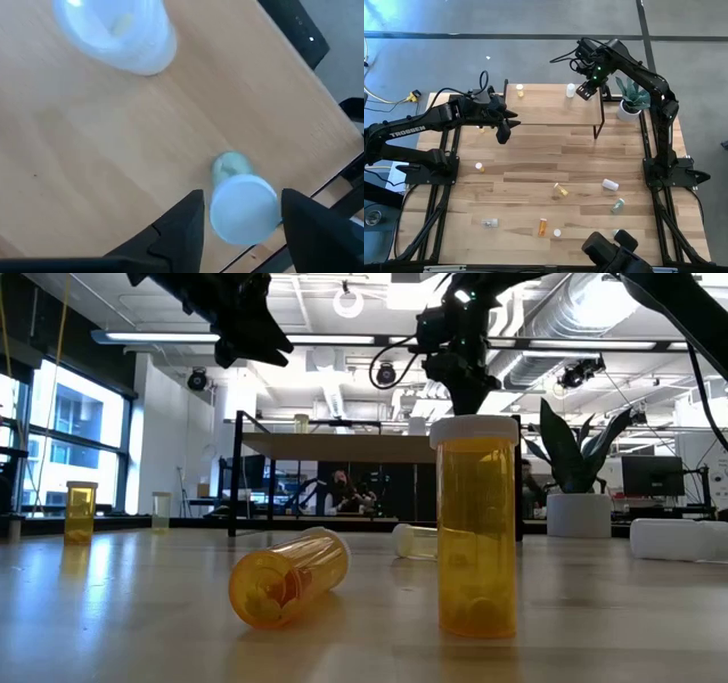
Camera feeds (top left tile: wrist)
- The shelf board @ 72,170 sits on which side of the fingers, left or right?
- Left for the shelf board @ 72,170.
- how far till the fingertips are even with the shelf board @ 72,170
No need to be exact.
- Roughly 0.05 meters.
